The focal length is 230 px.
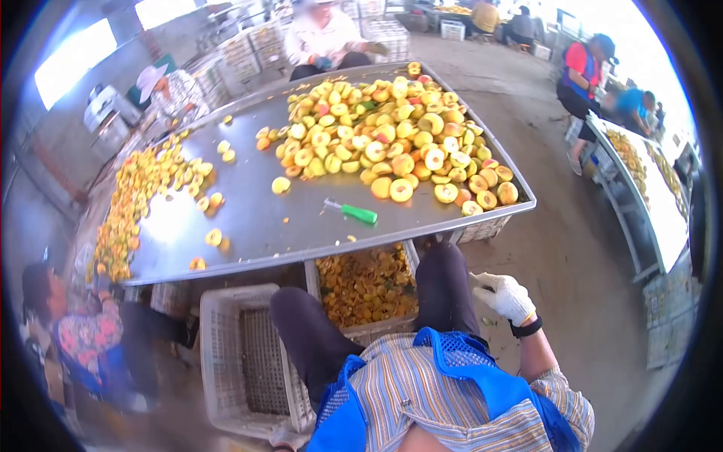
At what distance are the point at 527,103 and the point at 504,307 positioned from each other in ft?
6.769

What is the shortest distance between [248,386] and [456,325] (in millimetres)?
874

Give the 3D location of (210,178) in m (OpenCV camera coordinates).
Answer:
(-0.656, -0.209, 0.893)

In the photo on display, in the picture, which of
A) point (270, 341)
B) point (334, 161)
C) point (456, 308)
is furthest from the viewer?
point (270, 341)

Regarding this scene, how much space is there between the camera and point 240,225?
0.709m

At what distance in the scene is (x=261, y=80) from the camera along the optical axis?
206.7 cm

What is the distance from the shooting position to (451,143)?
2.237 feet

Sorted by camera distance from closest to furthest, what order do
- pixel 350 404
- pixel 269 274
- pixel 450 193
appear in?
pixel 350 404, pixel 450 193, pixel 269 274

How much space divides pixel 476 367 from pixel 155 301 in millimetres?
1237

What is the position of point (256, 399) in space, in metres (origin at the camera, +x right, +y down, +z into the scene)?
(-0.418, 0.751, 0.711)

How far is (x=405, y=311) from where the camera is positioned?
28.00 inches

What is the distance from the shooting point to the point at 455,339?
31.1cm

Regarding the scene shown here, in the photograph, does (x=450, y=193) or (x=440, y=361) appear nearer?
(x=440, y=361)

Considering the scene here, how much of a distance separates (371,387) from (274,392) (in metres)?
0.736

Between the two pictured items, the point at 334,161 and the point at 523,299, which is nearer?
the point at 523,299

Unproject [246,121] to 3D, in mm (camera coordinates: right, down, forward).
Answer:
(-593, -561, 1080)

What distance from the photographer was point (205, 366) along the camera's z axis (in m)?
0.580

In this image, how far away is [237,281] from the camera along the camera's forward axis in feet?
3.354

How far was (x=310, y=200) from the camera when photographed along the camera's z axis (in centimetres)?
70.8

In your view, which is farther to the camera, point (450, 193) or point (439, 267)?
point (450, 193)

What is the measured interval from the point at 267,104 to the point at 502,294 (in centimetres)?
137.2

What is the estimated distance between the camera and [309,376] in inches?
16.61

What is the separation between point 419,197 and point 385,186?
0.358 ft
